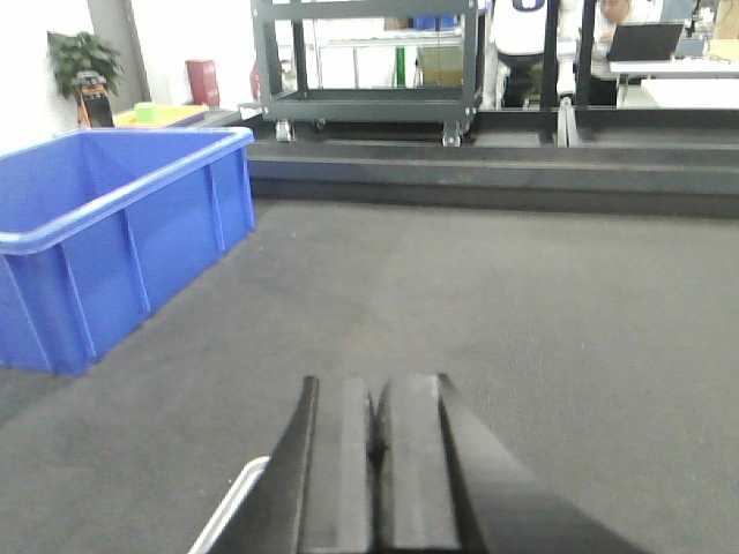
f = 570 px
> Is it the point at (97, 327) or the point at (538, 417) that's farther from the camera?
the point at (97, 327)
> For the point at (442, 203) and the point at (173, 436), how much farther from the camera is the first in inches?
20.5in
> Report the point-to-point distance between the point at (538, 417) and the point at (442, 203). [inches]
22.8in
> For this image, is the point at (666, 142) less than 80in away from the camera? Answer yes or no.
yes
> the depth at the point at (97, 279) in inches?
25.1in
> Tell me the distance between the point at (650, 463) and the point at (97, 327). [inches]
22.5in
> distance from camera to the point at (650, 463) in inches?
18.8in
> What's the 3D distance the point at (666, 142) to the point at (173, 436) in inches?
58.5in
